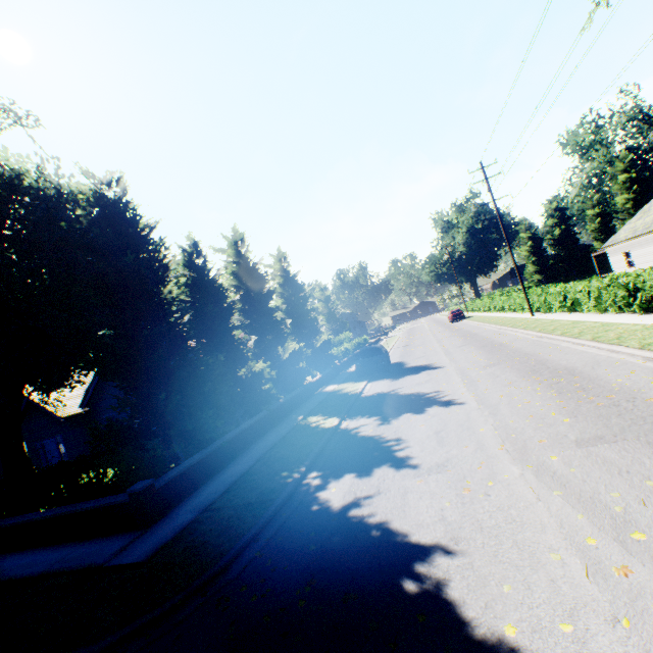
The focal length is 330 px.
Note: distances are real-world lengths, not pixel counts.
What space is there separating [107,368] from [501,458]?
10424mm

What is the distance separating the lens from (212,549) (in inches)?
219

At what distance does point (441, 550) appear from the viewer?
4.03 m

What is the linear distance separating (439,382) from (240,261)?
1299 centimetres

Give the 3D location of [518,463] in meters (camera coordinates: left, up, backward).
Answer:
(-3.19, -2.28, -5.42)

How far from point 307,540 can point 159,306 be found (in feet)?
28.8

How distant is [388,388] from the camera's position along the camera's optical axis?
14875mm

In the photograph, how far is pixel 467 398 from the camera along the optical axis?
973 cm

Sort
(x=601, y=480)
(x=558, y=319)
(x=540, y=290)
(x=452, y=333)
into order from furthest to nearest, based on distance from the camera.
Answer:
(x=452, y=333), (x=540, y=290), (x=558, y=319), (x=601, y=480)

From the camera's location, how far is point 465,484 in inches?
209

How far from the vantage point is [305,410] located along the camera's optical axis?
15133 millimetres

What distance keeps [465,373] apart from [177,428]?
1052cm

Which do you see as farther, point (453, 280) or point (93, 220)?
point (453, 280)

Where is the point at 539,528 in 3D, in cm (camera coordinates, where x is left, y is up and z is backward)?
(-254, -241, -390)

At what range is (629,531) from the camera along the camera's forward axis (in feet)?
11.4

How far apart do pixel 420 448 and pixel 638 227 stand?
103 ft

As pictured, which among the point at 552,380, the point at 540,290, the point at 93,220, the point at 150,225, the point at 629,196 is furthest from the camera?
the point at 629,196

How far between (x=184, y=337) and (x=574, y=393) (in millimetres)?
11149

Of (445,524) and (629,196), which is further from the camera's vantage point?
(629,196)

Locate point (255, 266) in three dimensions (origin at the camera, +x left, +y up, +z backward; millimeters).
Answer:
(4123, 3471, -18984)

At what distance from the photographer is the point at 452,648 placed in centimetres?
285

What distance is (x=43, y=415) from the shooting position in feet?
67.8

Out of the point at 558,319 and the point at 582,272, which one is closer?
the point at 558,319
